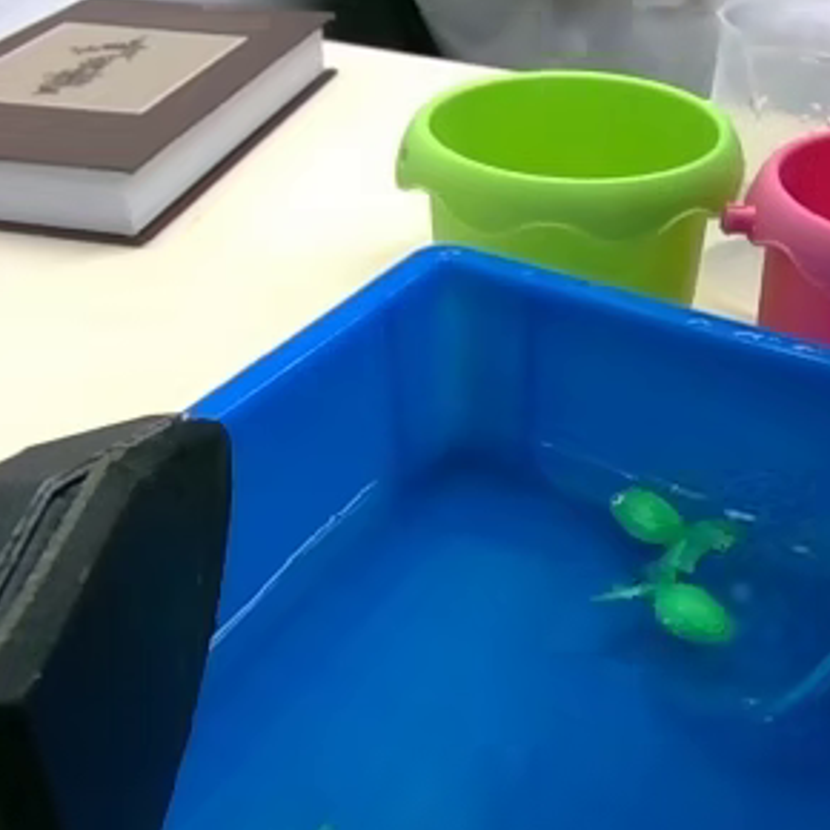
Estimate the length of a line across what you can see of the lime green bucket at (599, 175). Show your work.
Actual span ≈ 10.6 cm
Edges: (410, 126), (723, 207)
Span in pixels = sqrt((723 - 410)^2 + (207 - 126)^2) = 323 px
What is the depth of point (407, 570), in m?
0.32
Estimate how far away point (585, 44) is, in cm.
95.9
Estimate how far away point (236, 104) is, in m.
0.60
